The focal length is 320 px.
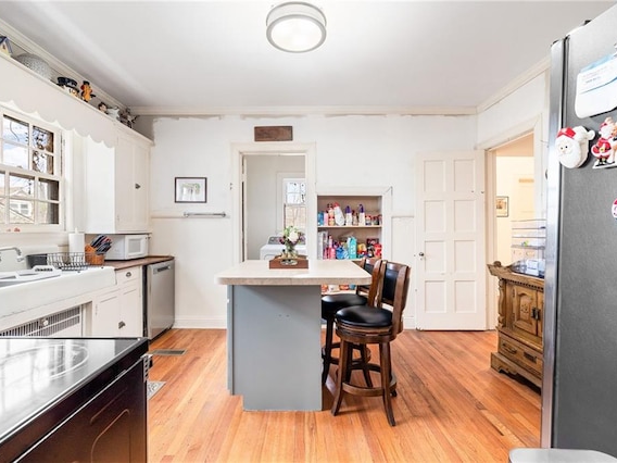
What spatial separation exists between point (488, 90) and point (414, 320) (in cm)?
268

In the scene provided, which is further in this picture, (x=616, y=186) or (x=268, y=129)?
(x=268, y=129)

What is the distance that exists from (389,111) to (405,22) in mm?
1638

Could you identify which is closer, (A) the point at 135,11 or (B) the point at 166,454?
(B) the point at 166,454

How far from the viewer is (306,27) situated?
2.04m

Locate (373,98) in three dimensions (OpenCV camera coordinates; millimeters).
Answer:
(730, -1509, 3595)

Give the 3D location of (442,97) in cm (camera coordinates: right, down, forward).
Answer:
(150, -151, 358)

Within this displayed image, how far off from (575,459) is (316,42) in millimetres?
2357

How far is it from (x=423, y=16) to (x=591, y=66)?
174 cm

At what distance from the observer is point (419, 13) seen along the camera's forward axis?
7.08ft

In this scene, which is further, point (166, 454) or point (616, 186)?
point (166, 454)

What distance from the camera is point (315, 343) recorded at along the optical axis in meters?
2.03

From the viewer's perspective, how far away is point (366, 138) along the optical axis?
3.89 metres

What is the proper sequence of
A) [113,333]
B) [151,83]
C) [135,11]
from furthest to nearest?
[151,83], [113,333], [135,11]

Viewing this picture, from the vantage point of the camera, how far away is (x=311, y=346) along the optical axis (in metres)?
2.03

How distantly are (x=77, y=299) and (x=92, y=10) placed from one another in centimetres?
196

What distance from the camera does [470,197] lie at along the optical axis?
3.73 meters

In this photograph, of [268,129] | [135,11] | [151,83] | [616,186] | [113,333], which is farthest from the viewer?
[268,129]

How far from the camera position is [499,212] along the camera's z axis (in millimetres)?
5361

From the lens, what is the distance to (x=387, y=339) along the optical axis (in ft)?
6.30

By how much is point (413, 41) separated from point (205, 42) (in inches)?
64.0

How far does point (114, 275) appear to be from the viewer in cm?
257

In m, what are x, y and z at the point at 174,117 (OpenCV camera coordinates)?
(-1.65, -1.40, 3.84)
